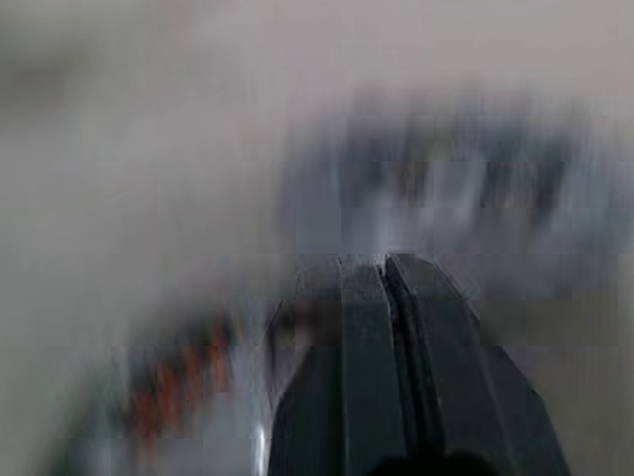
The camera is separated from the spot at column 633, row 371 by 12.1 cm.
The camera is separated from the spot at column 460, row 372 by 6.5 cm.
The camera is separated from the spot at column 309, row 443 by 6.2 cm.
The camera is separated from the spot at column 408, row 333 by 7.3 cm.
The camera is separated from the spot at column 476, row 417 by 6.1 cm.
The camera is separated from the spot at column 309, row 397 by 6.7 cm.
